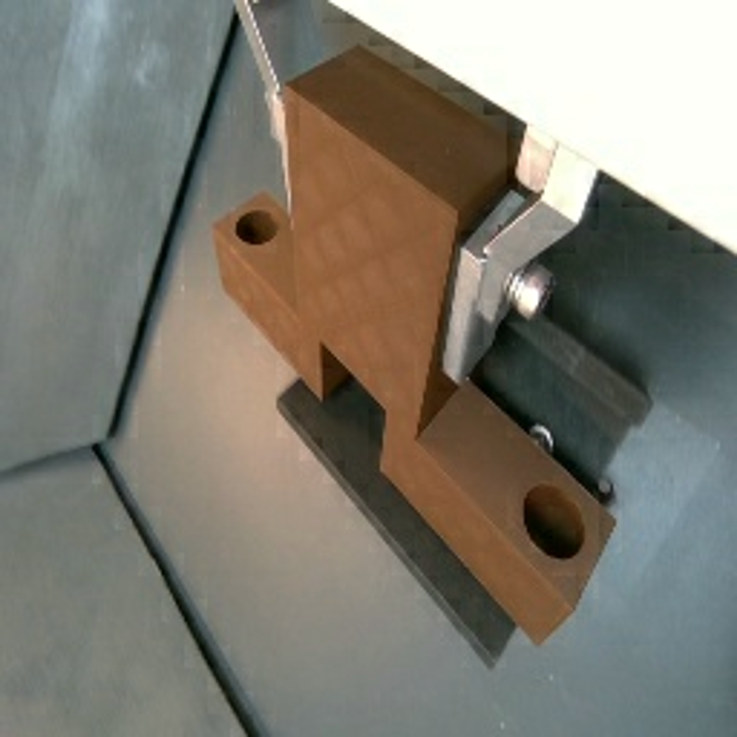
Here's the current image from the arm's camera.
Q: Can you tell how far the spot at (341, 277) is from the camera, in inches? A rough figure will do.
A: approx. 6 in
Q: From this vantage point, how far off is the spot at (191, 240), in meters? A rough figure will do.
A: approx. 0.29 m
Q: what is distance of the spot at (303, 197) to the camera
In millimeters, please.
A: approx. 137 mm
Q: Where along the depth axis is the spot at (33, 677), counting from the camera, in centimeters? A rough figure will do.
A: approx. 27 cm
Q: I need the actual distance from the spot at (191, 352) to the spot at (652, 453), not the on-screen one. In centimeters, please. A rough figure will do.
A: approx. 25 cm
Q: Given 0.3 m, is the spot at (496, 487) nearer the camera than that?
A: yes
